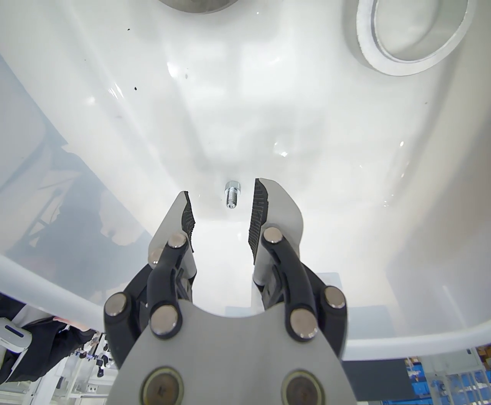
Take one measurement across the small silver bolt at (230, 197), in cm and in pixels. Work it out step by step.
Physical size ~ 2.2 cm
Endpoints: (229, 208), (234, 180)
Size in pixels = sqrt((234 - 229)**2 + (208 - 180)**2) = 28 px
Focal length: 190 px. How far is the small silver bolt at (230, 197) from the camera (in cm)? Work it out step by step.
Distance from the camera = focal length * physical size / size in pixels = 190 * 2.2 / 28 = 14.9 cm
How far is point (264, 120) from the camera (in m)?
0.108
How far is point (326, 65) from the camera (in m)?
0.086
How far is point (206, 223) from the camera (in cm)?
18.5
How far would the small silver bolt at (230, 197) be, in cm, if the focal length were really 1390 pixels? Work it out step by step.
Distance from the camera = focal length * physical size / size in pixels = 1390 * 2.2 / 28 = 109.2 cm
